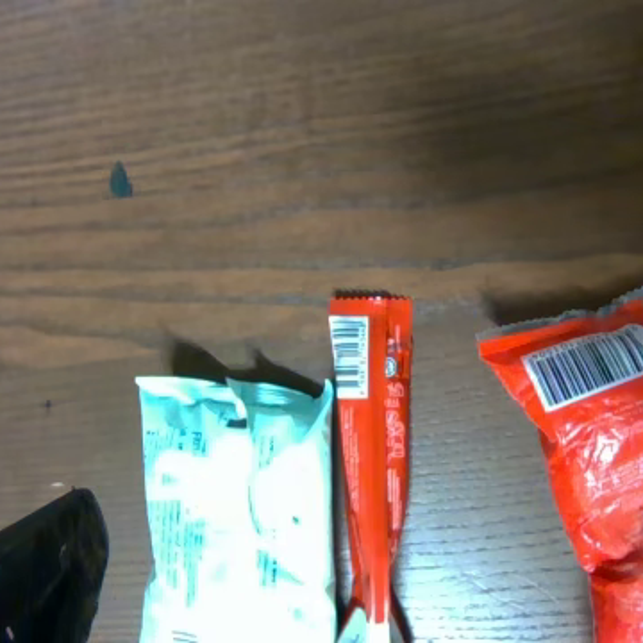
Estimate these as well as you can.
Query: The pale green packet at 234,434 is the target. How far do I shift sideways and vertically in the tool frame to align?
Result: 5.6 cm left, 6.0 cm down
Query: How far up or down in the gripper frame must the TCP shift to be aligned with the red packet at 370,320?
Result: 2.5 cm down
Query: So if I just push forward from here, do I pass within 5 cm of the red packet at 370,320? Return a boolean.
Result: True
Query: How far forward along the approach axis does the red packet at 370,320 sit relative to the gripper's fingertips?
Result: 13.7 cm
